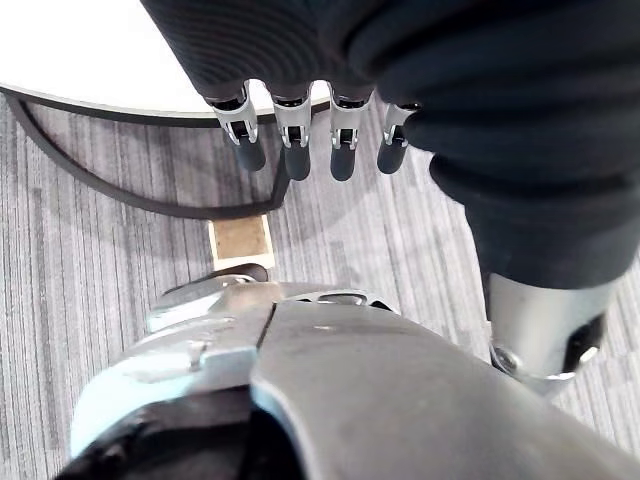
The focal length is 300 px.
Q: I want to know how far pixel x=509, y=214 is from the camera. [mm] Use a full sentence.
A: The depth of pixel x=509, y=214 is 60mm.
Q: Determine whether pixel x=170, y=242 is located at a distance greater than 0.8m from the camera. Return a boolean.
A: false
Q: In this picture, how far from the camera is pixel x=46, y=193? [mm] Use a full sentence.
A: Pixel x=46, y=193 appears at a camera distance of 554mm.
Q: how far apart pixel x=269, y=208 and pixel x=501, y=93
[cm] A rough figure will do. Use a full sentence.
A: The real-world distance between pixel x=269, y=208 and pixel x=501, y=93 is approximately 58cm.
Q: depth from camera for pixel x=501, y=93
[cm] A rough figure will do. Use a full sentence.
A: Pixel x=501, y=93 has a depth from the camera of 5cm.
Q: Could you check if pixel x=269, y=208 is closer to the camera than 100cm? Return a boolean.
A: true
